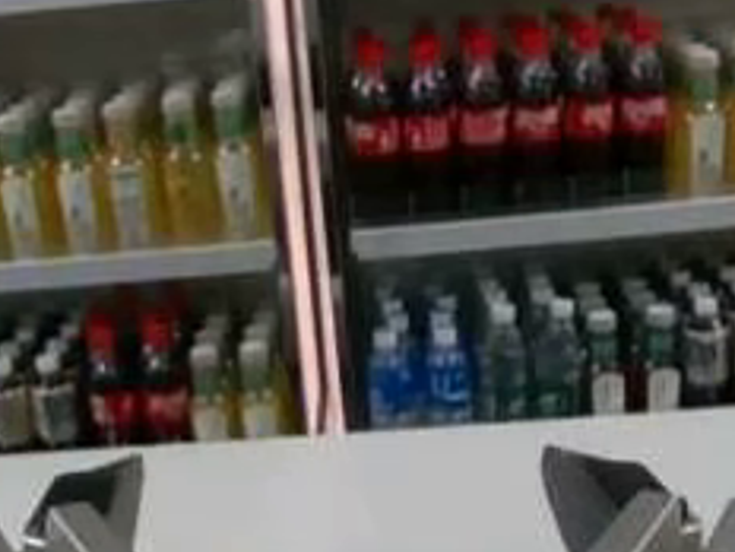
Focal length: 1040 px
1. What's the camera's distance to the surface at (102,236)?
1.38 meters
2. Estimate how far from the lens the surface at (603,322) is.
1.37 meters
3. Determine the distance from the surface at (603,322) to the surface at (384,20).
0.55 meters
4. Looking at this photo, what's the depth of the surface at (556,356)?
1.38 meters
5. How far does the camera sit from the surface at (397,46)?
1.53 meters
